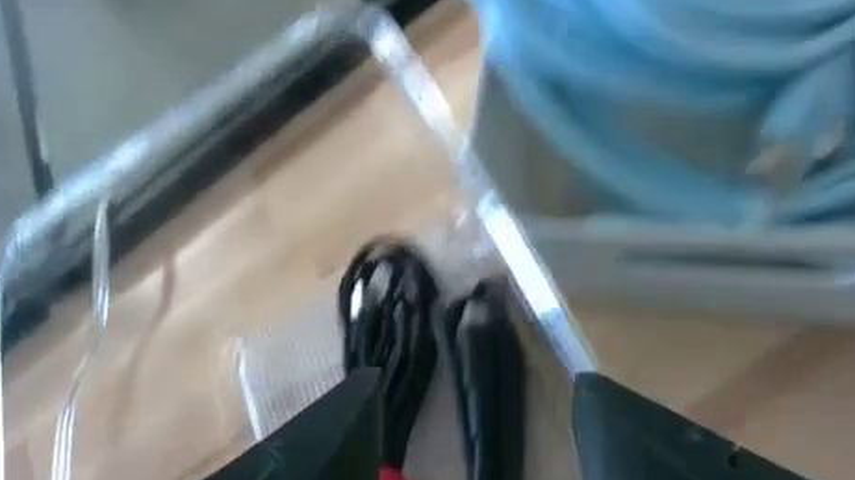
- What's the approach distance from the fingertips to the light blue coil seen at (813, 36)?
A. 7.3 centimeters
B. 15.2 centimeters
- A.
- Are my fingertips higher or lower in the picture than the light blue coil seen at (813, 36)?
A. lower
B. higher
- A.
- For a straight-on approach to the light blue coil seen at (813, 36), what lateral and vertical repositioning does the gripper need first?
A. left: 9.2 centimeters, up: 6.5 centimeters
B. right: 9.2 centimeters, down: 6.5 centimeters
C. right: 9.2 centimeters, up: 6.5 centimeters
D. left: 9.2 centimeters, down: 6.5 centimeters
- C.
